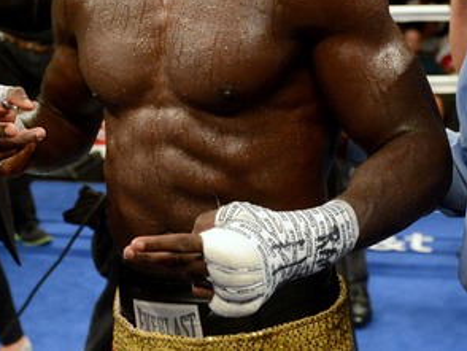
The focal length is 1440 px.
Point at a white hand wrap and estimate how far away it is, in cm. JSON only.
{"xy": [272, 250], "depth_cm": 163.8}
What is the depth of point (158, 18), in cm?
196.9
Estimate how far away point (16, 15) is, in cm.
275.3
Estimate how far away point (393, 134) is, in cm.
181.7
